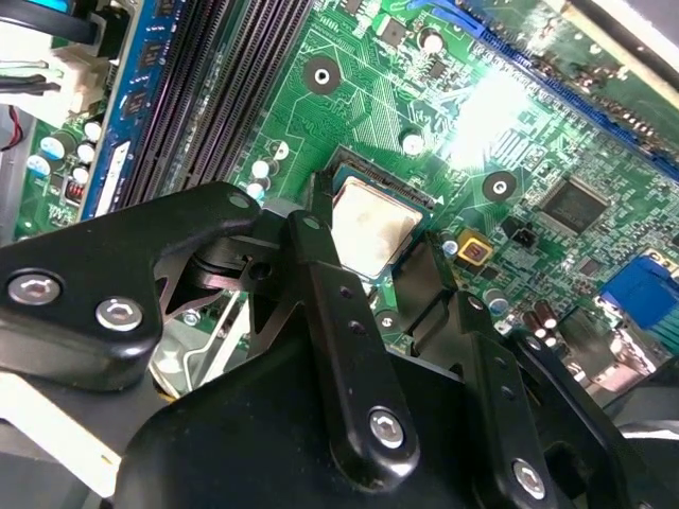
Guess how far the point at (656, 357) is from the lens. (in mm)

157 mm

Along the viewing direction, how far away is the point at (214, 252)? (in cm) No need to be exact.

10 cm

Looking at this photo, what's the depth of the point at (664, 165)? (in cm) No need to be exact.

14 cm

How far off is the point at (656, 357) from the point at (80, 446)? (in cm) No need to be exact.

19 cm

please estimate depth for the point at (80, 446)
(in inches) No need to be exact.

2 in

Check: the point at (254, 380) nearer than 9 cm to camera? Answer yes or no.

yes

